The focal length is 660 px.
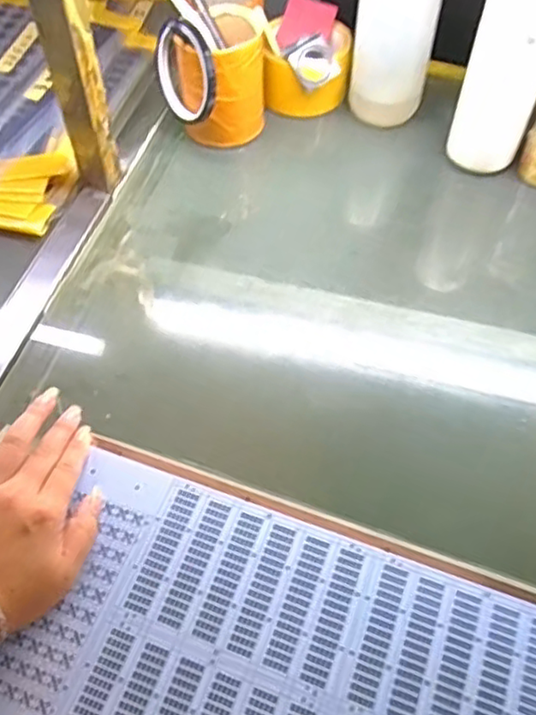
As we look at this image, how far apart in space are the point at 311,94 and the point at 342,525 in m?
0.431

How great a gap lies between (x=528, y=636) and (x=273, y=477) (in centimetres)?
20.8

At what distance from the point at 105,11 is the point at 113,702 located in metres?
0.737

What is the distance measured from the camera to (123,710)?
0.384 meters

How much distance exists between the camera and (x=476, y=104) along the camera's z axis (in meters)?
0.602

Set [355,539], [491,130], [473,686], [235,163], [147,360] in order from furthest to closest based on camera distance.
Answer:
[235,163], [491,130], [147,360], [355,539], [473,686]

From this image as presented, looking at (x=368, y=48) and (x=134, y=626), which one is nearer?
(x=134, y=626)

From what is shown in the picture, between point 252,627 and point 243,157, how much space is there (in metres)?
0.475

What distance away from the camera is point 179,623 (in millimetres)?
412

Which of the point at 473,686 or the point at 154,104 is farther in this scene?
the point at 154,104

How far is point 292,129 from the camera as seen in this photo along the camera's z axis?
716mm

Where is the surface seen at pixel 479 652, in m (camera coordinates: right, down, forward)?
(0.130, 0.181, 0.404)

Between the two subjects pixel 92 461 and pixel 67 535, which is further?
pixel 92 461

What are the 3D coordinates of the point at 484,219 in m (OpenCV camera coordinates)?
(0.229, -0.146, 0.708)

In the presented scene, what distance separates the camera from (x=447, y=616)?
41.6 centimetres

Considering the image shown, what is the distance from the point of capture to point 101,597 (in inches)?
16.53

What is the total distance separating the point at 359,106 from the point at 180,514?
0.459 meters

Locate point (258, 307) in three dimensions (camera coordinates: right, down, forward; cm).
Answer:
(-0.8, -4.1, 55.2)

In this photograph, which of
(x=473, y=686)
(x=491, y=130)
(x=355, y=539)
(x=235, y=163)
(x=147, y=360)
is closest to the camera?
(x=473, y=686)

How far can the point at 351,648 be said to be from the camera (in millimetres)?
404

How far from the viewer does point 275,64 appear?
0.652 metres

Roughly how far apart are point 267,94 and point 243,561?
0.464 meters

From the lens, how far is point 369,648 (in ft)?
1.329
